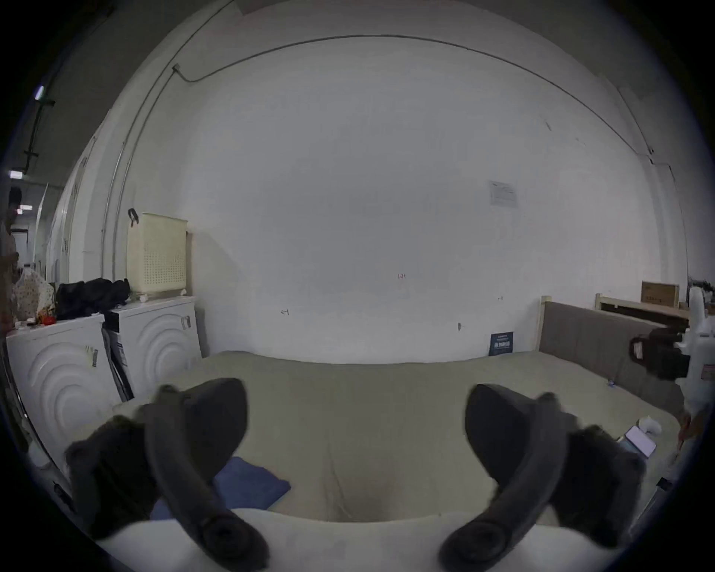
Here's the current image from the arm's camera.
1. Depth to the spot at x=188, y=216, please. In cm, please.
113 centimeters
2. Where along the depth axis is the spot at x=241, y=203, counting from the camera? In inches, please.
43 inches
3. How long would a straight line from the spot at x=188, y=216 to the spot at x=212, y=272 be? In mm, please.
479 millimeters
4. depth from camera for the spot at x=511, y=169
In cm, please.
100 centimeters
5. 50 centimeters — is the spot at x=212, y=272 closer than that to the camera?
No
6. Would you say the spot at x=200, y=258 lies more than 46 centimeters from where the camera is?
Yes
